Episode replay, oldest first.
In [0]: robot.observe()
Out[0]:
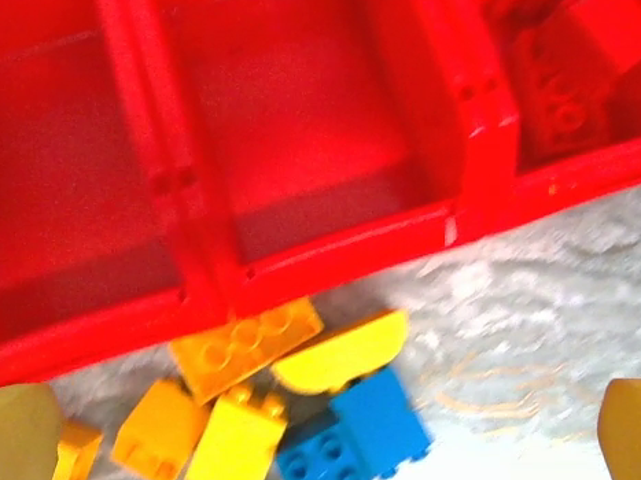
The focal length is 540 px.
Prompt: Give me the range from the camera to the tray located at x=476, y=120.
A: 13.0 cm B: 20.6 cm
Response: B

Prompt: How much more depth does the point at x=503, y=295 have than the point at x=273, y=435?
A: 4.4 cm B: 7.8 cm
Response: A

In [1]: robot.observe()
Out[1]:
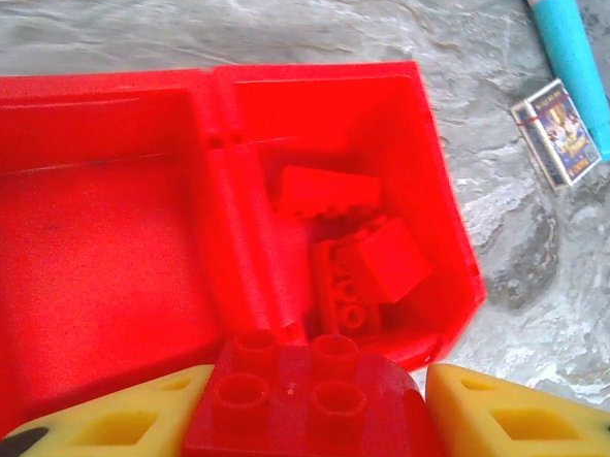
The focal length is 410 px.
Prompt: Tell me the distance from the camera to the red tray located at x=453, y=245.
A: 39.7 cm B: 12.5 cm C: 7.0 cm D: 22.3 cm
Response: D

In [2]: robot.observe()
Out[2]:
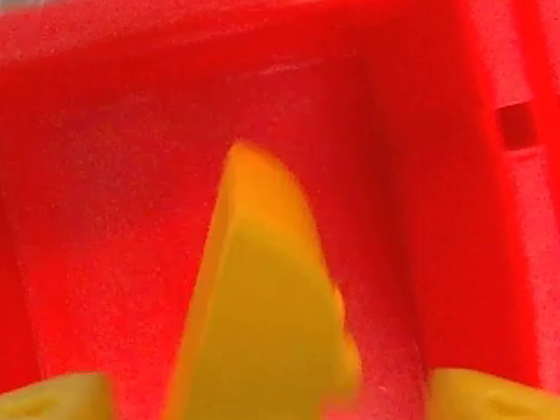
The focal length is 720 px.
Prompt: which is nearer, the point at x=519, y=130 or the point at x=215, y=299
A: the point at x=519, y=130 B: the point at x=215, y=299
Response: B

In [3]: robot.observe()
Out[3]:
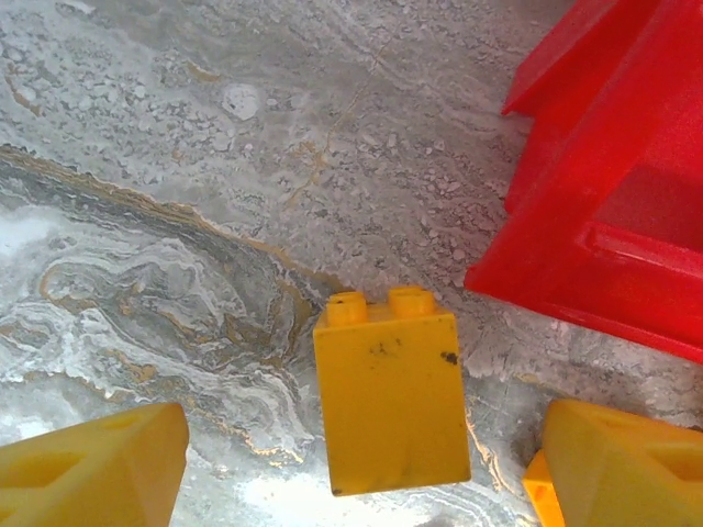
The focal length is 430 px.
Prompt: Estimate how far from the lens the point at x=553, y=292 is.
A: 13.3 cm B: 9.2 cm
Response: B

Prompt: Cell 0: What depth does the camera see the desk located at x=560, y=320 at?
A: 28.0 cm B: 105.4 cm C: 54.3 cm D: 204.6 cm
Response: A

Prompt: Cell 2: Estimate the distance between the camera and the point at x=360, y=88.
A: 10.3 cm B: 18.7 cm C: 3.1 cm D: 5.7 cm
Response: B

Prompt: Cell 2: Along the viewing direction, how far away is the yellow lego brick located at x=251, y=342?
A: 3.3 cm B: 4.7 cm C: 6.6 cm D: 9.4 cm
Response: D

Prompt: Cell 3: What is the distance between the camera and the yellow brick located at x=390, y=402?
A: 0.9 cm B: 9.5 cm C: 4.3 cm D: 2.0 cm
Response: B

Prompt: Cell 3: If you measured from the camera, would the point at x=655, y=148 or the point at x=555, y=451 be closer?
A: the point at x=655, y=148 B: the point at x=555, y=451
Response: B

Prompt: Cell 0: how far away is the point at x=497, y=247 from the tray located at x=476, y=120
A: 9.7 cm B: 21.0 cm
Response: A

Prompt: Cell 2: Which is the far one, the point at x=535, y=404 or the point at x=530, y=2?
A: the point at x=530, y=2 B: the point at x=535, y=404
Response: A

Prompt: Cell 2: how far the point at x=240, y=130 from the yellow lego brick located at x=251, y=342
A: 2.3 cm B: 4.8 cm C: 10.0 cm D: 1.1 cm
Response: C

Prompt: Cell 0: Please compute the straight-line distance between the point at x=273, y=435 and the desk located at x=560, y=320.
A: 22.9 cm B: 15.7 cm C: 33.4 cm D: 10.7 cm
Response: B

